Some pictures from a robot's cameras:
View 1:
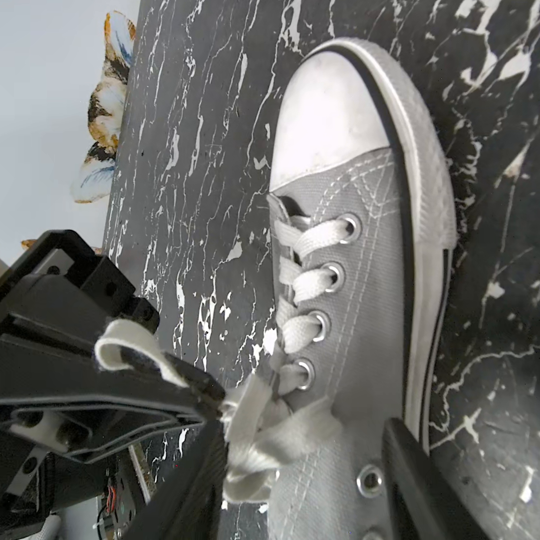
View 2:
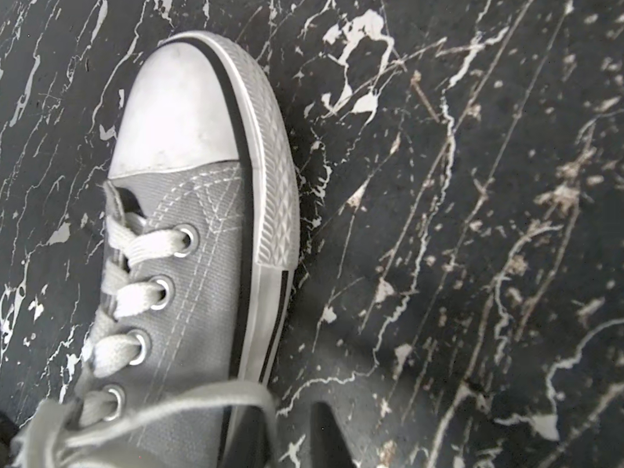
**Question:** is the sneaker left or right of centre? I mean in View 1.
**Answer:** right

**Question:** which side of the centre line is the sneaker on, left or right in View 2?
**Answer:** left

